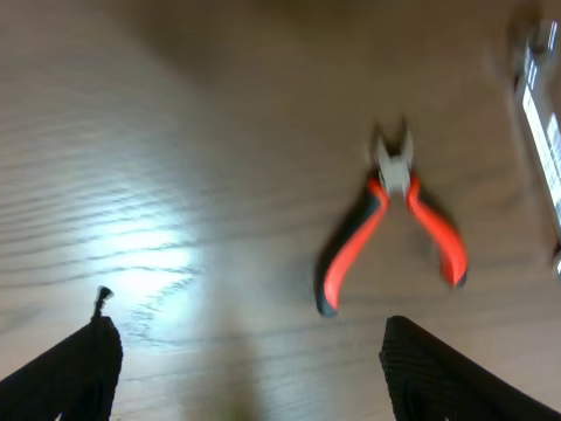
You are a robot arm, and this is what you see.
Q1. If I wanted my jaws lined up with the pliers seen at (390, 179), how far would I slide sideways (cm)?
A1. 6.9 centimeters to the right, roughly.

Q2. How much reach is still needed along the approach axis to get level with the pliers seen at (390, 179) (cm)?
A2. Something like 10.4 centimeters.

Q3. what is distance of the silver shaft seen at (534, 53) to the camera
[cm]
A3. I'd say 17.6 centimeters.

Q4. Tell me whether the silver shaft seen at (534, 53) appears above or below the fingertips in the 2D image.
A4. The silver shaft seen at (534, 53) appears above the fingertips in the 2D image.

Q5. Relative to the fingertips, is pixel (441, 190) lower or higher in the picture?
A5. Pixel (441, 190) is higher in the picture.

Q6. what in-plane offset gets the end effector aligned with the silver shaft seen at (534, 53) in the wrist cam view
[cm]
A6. 13.3 centimeters to the right and 6.4 centimeters up in the gripper frame.

